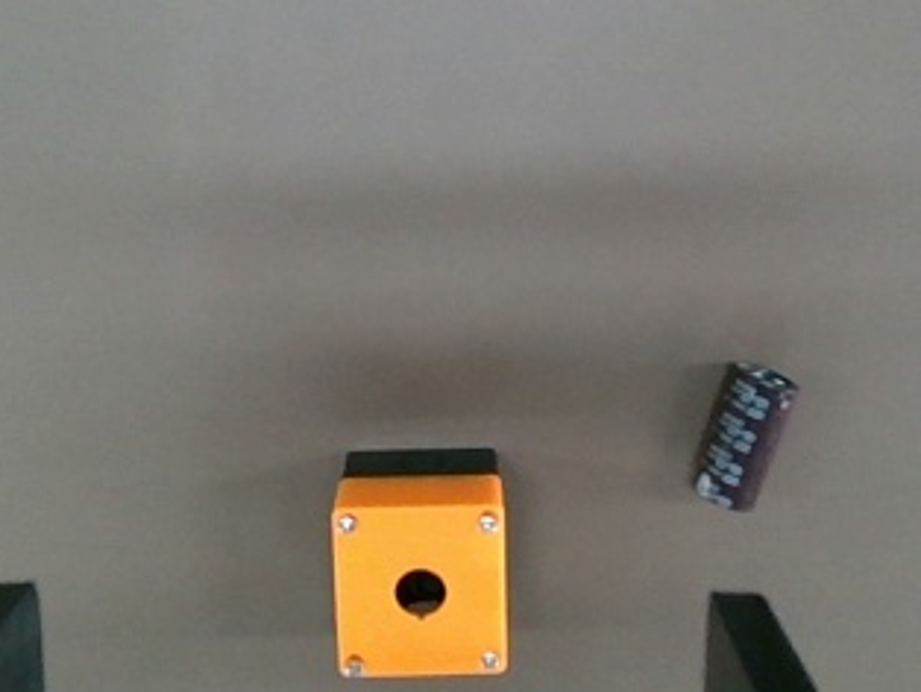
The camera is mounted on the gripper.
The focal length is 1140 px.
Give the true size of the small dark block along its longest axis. Roughly 0.065 m.
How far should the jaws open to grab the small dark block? The small dark block: about 0.033 m.
